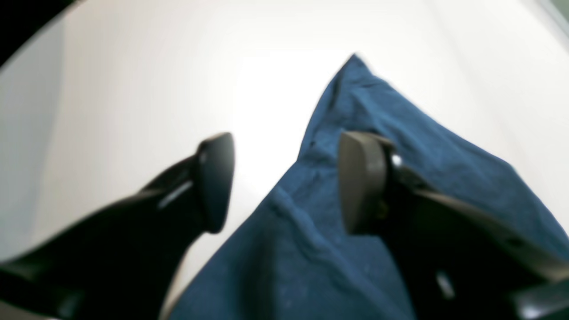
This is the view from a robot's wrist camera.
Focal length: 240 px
> Which has the larger depth value, the shirt at (400, 128) or the point at (222, 246)?
the shirt at (400, 128)
> What's the depth to the point at (338, 100)? Round it.
0.25m
> Estimate how far from the lens the point at (79, 20) is. Round it.
0.23m
> Give the depth of the point at (166, 35) relative to the camera. Round it.
0.24m
> I'd like the distance from the camera to the point at (299, 40). Round it.
0.27m
> Which of the point at (270, 119) and the point at (322, 42) is at the front, depth-wise?
the point at (270, 119)
> Distance between the point at (338, 100) and the point at (270, 119) please
Round it.
0.08m
